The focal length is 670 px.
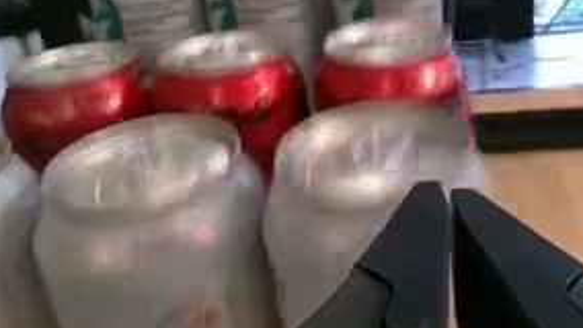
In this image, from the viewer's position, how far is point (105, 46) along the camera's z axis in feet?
1.06

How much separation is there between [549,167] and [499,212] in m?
0.64

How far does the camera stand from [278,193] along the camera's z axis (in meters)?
0.18

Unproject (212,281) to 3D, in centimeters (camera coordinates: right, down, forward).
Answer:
(-2.0, 3.1, 18.9)

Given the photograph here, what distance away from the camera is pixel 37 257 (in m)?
0.20

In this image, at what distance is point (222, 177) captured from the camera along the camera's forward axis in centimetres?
19.1

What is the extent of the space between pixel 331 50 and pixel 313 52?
0.09 m

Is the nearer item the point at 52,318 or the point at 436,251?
the point at 436,251

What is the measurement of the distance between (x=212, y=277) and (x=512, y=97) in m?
0.76

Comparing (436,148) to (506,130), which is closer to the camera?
(436,148)

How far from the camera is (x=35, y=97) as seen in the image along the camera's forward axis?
285 mm

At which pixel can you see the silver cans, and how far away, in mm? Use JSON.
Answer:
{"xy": [150, 220], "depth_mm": 183}

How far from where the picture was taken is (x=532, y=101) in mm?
840

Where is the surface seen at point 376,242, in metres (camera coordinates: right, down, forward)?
(0.011, 0.010, 0.083)

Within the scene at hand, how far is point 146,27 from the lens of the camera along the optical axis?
351 mm

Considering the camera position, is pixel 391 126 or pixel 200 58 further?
pixel 200 58

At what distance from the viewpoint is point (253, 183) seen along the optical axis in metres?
0.20

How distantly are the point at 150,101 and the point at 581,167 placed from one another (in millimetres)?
527
